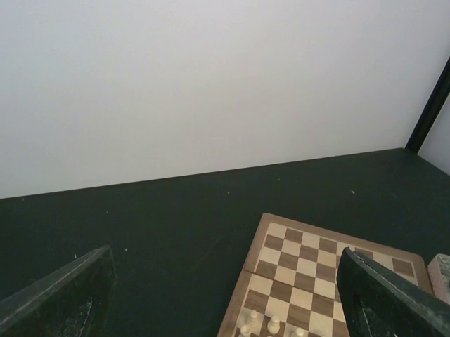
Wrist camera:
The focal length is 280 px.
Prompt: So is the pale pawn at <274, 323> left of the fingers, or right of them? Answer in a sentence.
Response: From the hand's current position, the pale pawn at <274, 323> is to the right.

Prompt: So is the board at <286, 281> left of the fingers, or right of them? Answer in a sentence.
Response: From the hand's current position, the board at <286, 281> is to the right.

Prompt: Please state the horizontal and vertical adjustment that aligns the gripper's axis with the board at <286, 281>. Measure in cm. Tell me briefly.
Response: Shift 8.8 centimeters to the right and 26.5 centimeters down.

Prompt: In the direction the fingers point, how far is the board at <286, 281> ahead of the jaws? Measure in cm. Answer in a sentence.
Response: The board at <286, 281> lies ahead of the gripper tips, along the gripper axis, by 23.7 centimeters.

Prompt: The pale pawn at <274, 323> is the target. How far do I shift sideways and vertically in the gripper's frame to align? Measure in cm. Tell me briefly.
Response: You'd move 5.9 centimeters to the right and 25.6 centimeters down.

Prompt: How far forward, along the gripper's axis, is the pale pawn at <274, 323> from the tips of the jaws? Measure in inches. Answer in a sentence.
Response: The remaining forward travel before the fingers are even with the pale pawn at <274, 323> is 6.3 inches.

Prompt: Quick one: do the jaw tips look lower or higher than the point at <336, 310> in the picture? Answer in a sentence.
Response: In the picture, the jaw tips appear higher than the point at <336, 310>.

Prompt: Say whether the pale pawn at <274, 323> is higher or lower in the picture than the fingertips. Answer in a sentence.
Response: The pale pawn at <274, 323> is lower in the picture.

